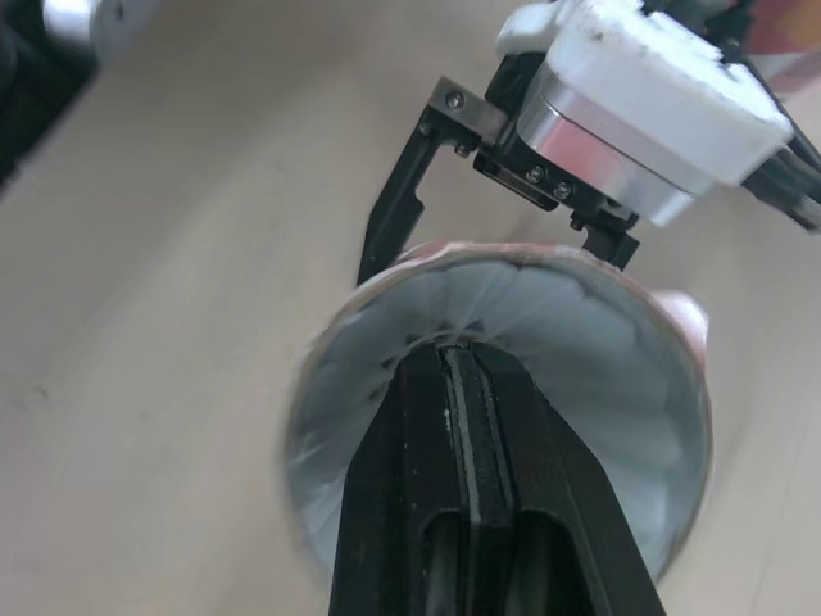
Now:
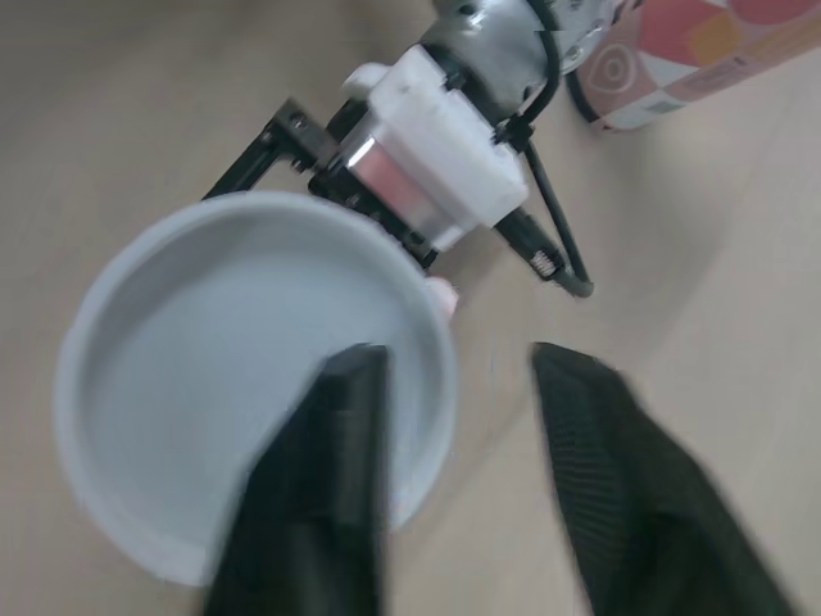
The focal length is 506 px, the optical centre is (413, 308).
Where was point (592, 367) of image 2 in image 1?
on the gripper
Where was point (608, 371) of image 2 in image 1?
on the gripper
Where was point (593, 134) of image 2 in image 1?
hidden
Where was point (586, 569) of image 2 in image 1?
on the gripper
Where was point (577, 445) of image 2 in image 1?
on the gripper
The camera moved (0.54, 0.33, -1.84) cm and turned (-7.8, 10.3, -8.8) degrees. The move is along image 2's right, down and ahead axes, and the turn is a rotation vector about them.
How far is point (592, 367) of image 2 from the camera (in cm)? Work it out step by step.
In image 1: it moves with the camera, so can't triangulate
Depth by eye ~ 8.0 cm
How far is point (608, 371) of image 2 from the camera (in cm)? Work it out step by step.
In image 1: it moves with the camera, so can't triangulate
Depth by eye ~ 7.8 cm
